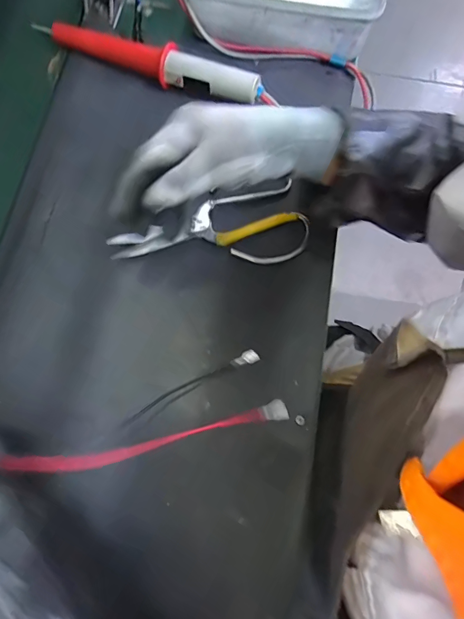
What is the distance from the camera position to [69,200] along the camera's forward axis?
40.6cm

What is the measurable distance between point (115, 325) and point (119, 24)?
40.8 centimetres

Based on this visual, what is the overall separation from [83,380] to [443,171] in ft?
1.194

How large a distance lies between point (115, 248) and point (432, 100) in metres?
1.507

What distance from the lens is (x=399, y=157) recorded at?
1.051 feet

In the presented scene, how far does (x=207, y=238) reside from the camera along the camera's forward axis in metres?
0.407

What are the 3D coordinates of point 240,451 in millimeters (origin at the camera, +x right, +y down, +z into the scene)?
(8, 128, 351)

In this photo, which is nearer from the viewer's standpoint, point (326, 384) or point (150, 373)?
point (150, 373)

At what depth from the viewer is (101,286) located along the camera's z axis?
38.8 centimetres

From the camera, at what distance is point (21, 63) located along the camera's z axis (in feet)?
1.668

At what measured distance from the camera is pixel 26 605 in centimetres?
21.8

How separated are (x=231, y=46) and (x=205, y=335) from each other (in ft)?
1.173

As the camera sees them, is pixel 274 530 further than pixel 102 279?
No

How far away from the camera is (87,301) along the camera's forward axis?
15.16 inches

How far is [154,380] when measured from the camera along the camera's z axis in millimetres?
370

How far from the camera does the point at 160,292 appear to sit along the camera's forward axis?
391mm

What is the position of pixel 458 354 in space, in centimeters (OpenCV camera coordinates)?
(12.7, 2.5, 22.0)

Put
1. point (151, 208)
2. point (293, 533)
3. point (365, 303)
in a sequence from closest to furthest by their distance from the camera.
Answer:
point (151, 208), point (293, 533), point (365, 303)

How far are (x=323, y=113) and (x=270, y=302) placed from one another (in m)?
0.178

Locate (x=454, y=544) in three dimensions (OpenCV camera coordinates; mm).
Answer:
(95, 100, 167)

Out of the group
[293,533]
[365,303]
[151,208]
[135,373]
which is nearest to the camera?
[151,208]

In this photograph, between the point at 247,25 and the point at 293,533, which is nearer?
the point at 293,533

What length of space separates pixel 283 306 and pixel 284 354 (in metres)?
0.050
